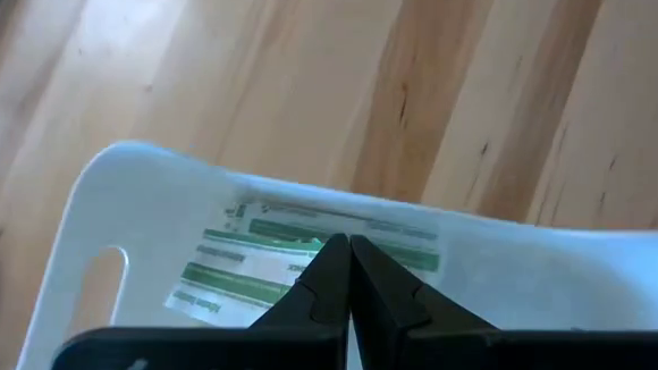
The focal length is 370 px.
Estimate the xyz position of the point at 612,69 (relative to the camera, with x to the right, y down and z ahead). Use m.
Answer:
(0.124, -0.050, 0.163)

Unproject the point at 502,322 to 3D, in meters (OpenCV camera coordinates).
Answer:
(0.070, 0.056, 0.149)

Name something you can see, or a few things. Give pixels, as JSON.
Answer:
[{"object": "white tray", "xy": [102, 211]}, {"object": "pale green-printed strip", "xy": [293, 225]}]

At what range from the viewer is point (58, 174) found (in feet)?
0.775

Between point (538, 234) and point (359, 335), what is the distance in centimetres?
10.2

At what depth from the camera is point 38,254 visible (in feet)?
0.747

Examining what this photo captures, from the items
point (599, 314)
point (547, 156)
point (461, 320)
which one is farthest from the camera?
point (547, 156)

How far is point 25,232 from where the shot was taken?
234 mm

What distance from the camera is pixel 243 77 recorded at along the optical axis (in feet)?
0.698

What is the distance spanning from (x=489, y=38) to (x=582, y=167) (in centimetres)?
7.4

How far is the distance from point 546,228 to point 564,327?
1.53 inches

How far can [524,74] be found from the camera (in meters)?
0.172

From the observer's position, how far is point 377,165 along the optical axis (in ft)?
0.597

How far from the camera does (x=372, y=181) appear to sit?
0.181m

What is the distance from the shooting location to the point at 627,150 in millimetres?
155

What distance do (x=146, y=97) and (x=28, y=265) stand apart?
13.3cm

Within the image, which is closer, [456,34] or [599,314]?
[599,314]

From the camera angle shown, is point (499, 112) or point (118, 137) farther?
point (118, 137)
